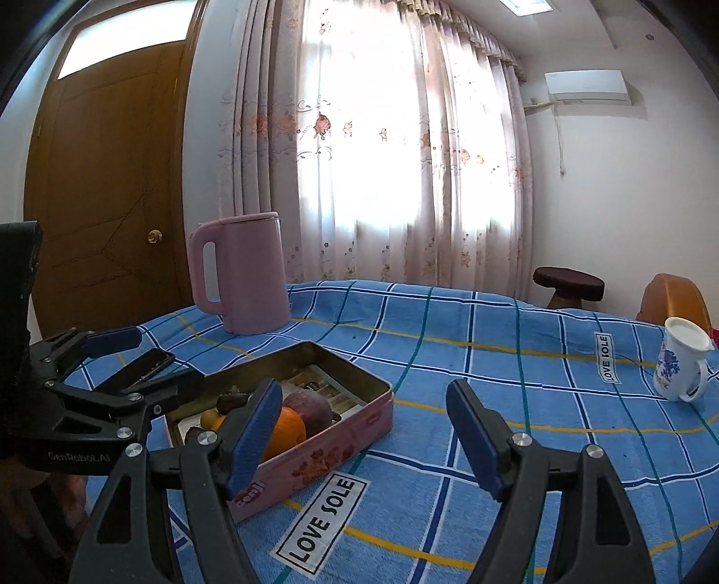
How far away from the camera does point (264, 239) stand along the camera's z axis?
44.6 centimetres

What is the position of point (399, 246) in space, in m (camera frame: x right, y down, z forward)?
(0.192, -0.327, 1.402)

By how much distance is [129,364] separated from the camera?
32.9 centimetres

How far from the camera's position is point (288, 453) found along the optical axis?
6.70 inches

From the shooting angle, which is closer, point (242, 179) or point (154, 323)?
point (154, 323)

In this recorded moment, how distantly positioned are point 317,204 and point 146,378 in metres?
0.98

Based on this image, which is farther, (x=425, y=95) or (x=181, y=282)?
(x=425, y=95)

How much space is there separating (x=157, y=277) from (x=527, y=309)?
1.21 metres

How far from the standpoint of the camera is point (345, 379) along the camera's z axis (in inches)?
12.04

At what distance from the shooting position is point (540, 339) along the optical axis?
354mm

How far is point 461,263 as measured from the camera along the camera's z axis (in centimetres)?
166.9

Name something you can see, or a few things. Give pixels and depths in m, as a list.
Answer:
- tin (314, 453): 0.186 m

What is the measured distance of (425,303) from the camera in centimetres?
46.0

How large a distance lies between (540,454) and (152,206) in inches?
48.58

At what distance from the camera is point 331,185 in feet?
3.56

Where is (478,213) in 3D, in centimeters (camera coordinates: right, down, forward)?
(78.5, -65.3, 168.0)

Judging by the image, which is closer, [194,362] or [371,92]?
[194,362]

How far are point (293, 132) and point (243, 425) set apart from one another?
1.18 metres
